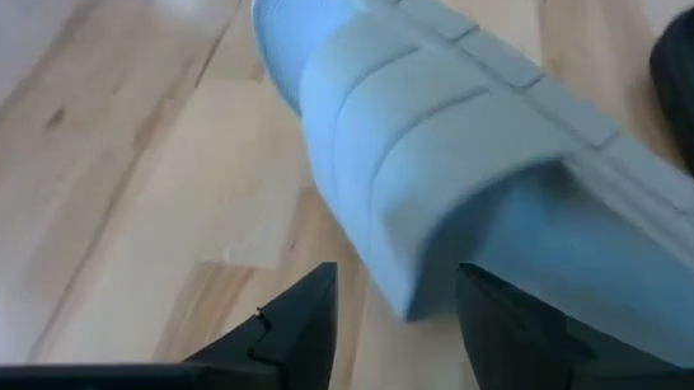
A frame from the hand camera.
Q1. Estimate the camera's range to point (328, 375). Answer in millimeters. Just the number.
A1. 91

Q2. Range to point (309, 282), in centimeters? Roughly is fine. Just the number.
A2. 9

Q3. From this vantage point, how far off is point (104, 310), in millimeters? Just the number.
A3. 192

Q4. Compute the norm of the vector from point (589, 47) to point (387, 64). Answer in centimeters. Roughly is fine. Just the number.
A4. 25

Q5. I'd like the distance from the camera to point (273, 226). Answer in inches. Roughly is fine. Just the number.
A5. 9

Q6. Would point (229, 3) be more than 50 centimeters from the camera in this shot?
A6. No.

